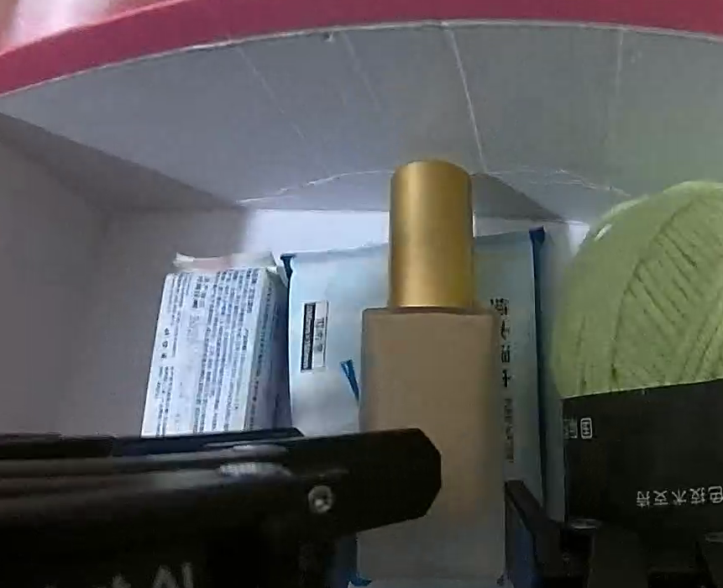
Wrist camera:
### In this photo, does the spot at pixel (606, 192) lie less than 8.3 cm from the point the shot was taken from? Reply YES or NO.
NO

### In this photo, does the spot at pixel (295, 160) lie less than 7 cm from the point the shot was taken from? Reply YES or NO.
NO

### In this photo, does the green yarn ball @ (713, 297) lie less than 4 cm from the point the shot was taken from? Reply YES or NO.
NO

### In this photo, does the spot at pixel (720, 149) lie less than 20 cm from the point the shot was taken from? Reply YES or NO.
YES

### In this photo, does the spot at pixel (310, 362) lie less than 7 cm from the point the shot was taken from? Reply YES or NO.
NO

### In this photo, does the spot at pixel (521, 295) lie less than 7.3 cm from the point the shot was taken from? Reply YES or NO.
NO

